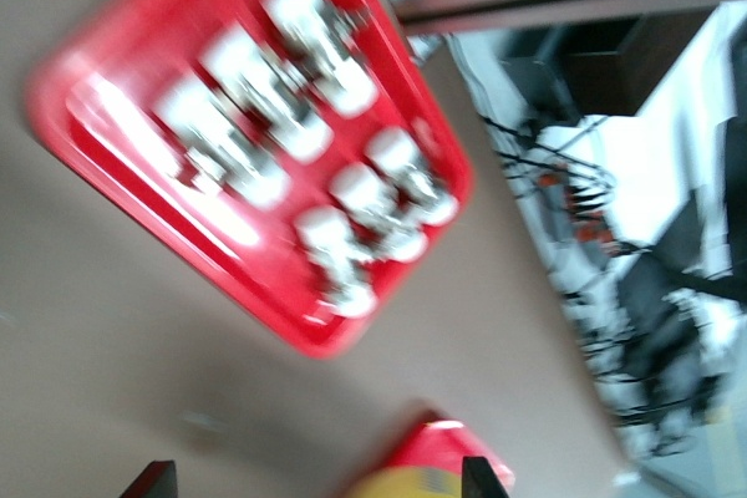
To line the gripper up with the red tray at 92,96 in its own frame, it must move 18 cm up.
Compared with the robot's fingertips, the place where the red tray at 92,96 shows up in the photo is higher.
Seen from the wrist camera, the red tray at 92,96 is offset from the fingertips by 17 cm left.
